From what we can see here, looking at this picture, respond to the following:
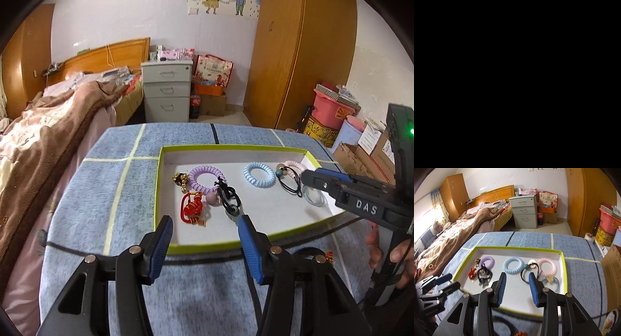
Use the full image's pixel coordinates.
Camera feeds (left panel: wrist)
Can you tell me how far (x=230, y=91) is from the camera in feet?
5.13

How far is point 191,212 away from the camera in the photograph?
0.17 metres

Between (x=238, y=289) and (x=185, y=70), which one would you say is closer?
(x=238, y=289)

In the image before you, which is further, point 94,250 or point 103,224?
point 103,224

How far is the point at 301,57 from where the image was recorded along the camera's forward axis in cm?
63.0

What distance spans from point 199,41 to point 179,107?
30.51 inches

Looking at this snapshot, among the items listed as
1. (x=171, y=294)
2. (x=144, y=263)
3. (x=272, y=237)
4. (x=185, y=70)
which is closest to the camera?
(x=144, y=263)

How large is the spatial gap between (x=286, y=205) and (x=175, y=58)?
4.803ft

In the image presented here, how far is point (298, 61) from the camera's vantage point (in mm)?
655

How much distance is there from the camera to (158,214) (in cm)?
15.9

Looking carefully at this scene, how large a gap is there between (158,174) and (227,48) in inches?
66.10

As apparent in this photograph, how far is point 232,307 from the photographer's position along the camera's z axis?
0.12 metres

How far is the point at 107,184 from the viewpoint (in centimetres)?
20.5

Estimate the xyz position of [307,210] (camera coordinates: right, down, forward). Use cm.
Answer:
(15.9, 5.1, 20.5)

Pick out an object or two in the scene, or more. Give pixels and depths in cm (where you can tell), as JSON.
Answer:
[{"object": "brown blanket", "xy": [38, 134]}, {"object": "blue coil band", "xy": [259, 174]}, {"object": "black hair tie", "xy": [229, 199]}, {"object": "red knotted charm", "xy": [193, 208], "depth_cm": 17.6}, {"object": "purple coil band", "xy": [206, 178]}, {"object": "gold charm", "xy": [181, 178], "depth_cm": 21.4}]

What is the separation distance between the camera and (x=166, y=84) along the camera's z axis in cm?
105.2

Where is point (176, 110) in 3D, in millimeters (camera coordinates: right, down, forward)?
(-238, -570, 1242)

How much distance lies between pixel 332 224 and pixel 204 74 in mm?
1530
